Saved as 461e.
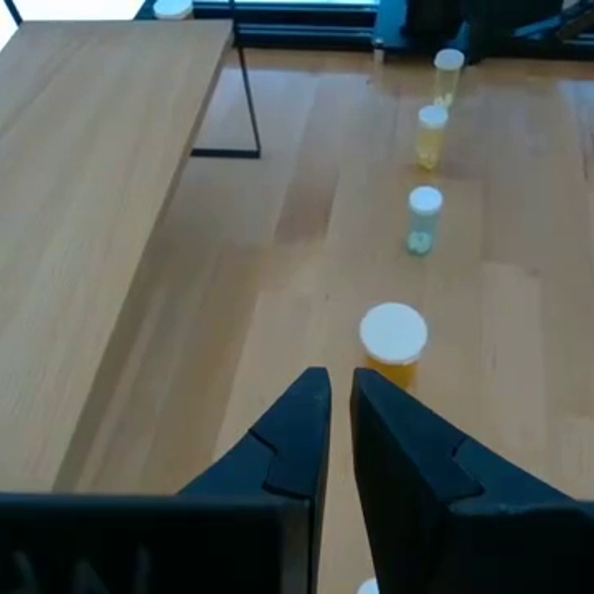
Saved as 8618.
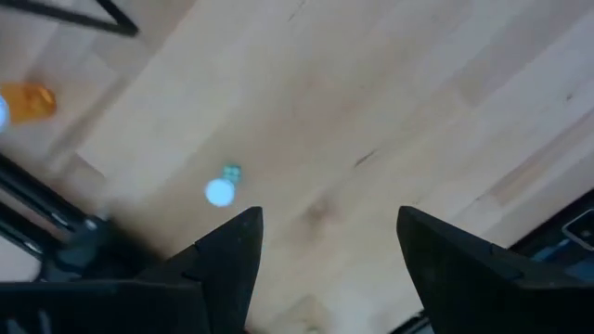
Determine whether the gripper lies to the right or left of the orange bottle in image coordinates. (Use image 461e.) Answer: left
